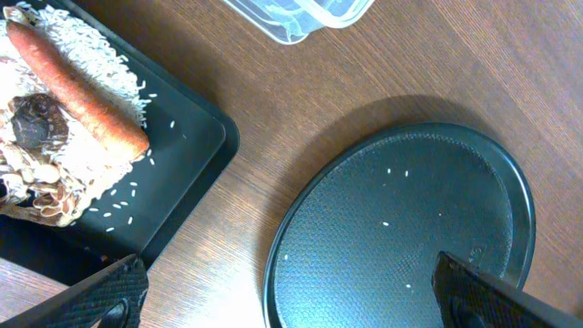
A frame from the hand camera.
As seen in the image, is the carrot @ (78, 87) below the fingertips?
no
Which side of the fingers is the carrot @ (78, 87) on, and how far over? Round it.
left: 0.16 m
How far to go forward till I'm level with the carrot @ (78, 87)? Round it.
0.15 m
